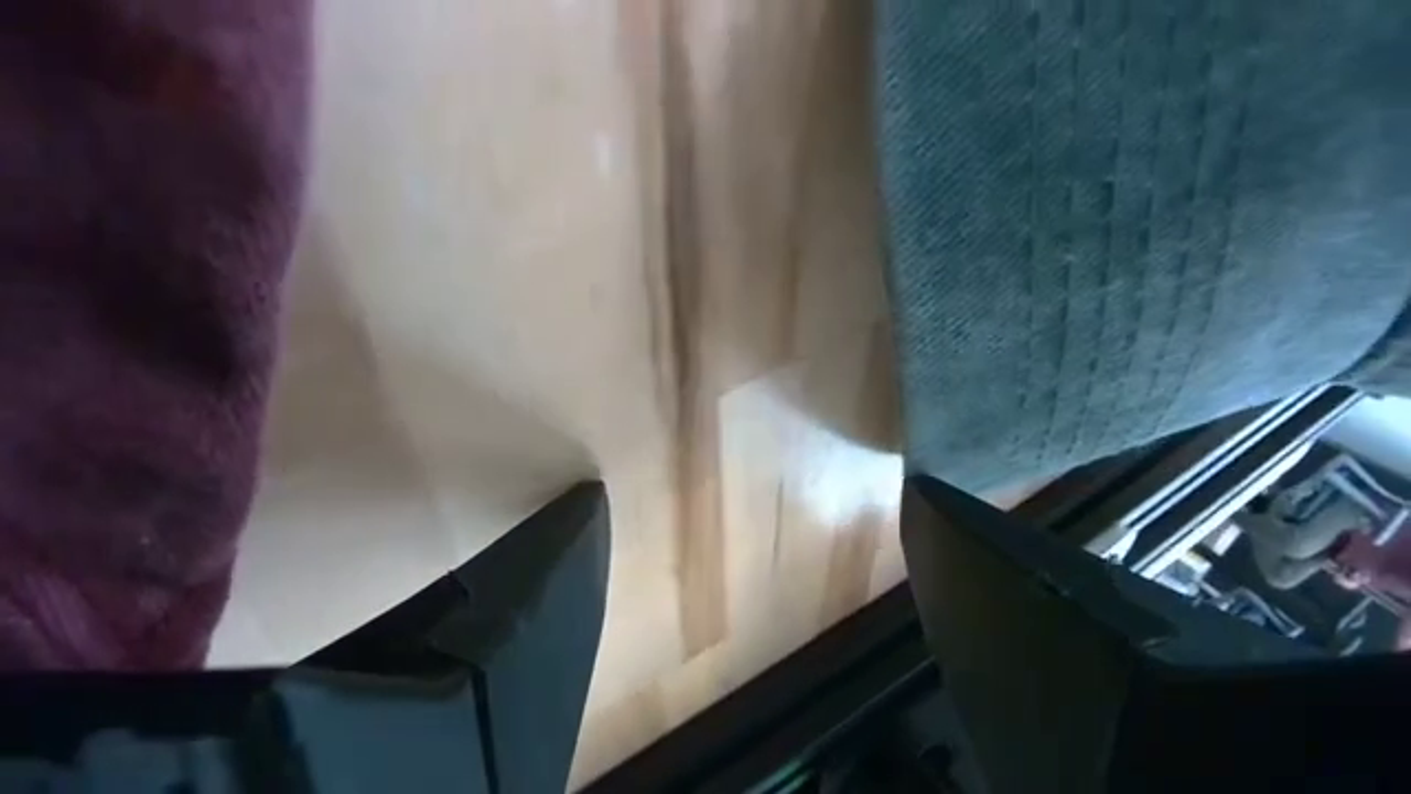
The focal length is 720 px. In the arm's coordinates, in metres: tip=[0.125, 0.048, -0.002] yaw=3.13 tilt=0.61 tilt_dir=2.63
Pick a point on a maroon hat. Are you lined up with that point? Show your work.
Maroon hat: at (133, 331)
Spot straight below the gripper: (719, 458)
Offset right in the picture ≈ -0.064 m
Offset up in the picture ≈ 0.048 m
Picture right, in the arm's axes = (cos(yaw), sin(yaw)) = (cos(3.13), sin(3.13)) = (-1.000, 0.012)
Picture up, in the arm's axes = (-sin(yaw), cos(yaw)) = (-0.012, -1.000)
Move = offset right * picture right + offset up * picture up = -0.064 * (-1.000, 0.012) + 0.048 * (-0.012, -1.000) = (0.063, -0.049) m
New position = tip + move = (0.125, 0.048) + (0.063, -0.049) = (0.188, -0.001) m
Distance to move = sqrt(0.063^2 + (-0.049)^2) = 0.080 m
Lined up (within 0.02 m)? 0.080 >= 0.02, so no
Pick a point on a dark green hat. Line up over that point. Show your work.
Dark green hat: at (1103, 221)
Spot straight below the gripper: (719, 458)
Offset right in the picture ≈ 0.053 m
Offset up in the picture ≈ 0.039 m
Picture right, in the arm's axes = (cos(yaw), sin(yaw)) = (cos(3.13), sin(3.13)) = (-1.000, 0.012)
Picture up, in the arm's axes = (-sin(yaw), cos(yaw)) = (-0.012, -1.000)
Move = offset right * picture right + offset up * picture up = 0.053 * (-1.000, 0.012) + 0.039 * (-0.012, -1.000) = (-0.053, -0.038) m
New position = tip + move = (0.125, 0.048) + (-0.053, -0.038) = (0.072, 0.010) m
Distance to move = sqrt((-0.053)^2 + (-0.038)^2) = 0.065 m
Lined up before the move (within 0.02 m)? 0.065 >= 0.02, so no
